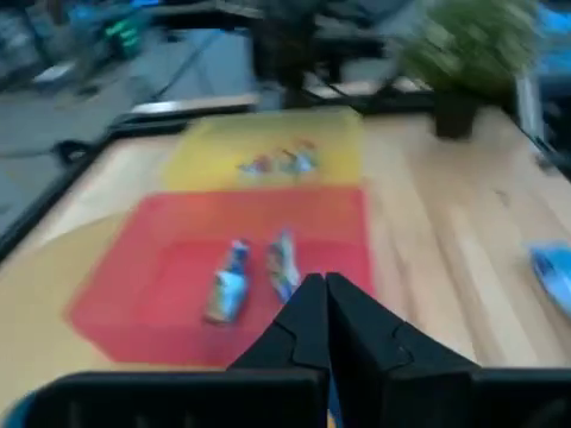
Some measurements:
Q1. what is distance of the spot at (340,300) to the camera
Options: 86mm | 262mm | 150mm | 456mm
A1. 86mm

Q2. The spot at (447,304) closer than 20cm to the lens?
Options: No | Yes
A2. No

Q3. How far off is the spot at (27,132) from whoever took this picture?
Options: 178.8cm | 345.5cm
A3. 345.5cm

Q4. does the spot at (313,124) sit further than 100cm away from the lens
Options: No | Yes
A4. No

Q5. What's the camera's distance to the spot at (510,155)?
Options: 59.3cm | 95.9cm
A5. 59.3cm

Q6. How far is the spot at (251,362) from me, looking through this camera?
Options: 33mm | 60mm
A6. 60mm

